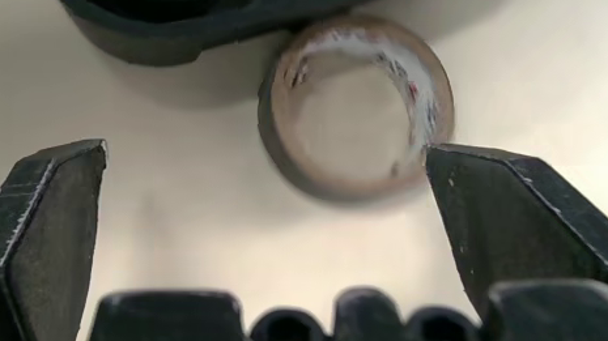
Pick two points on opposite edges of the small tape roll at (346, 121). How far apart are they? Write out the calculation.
True size: about 5.1 cm
Edge pixels: (299, 187), (411, 32)
Size in pixels = sqrt((411 - 299)^2 + (187 - 32)^2) = 191 px
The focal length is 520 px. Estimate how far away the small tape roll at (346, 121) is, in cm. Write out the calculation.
Distance from the camera = focal length * true size / size in pixels = 520 * 5.1 / 191 = 13.9 cm
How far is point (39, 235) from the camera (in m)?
0.068
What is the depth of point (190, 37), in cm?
11.6
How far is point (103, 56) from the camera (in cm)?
13.5
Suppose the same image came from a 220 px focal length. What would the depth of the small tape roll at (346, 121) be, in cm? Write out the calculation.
Distance from the camera = focal length * true size / size in pixels = 220 * 5.1 / 191 = 5.9 cm
